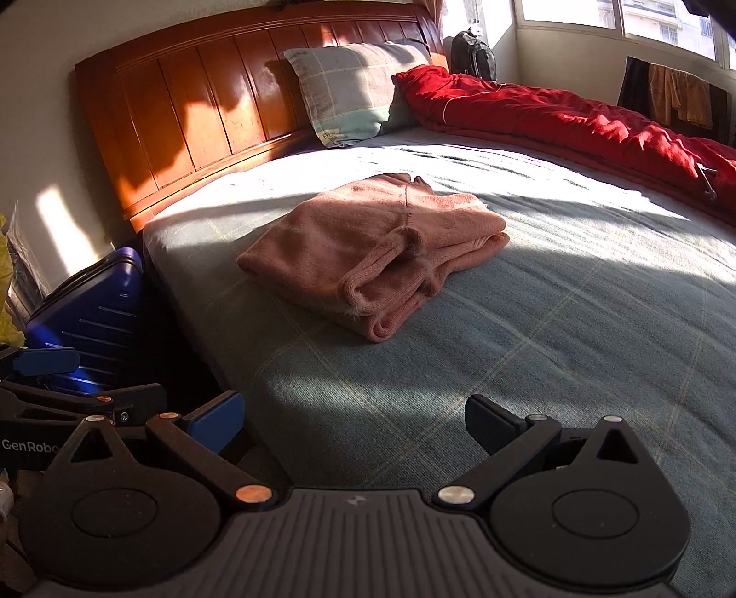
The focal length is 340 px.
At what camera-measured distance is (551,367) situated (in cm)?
25.0

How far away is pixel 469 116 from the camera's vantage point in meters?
0.86

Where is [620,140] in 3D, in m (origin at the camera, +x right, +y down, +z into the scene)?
(0.633, -0.422, 0.551)

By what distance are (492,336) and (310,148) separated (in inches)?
37.41

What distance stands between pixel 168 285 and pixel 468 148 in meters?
0.79

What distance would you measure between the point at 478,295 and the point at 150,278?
27.45 inches

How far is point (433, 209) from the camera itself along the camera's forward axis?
398 mm

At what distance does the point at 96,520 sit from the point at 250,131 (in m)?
1.09

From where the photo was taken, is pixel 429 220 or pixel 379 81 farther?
pixel 379 81

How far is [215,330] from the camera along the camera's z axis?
393mm

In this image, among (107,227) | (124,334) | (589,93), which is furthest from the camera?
(589,93)

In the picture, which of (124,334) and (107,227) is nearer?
(124,334)

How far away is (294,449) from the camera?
0.26 metres

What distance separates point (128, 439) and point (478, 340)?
0.891 feet

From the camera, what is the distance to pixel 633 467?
0.05m

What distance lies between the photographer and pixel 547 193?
520 millimetres

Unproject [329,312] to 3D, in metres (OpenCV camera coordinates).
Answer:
(-0.025, -0.005, 0.323)

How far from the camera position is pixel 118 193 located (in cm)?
72.8

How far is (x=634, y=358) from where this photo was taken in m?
0.23

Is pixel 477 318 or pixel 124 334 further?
pixel 124 334

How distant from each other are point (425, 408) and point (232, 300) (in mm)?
277

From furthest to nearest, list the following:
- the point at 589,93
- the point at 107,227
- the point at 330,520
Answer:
the point at 589,93
the point at 107,227
the point at 330,520

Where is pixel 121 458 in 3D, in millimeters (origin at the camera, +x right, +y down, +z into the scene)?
(-53, 32, 60)
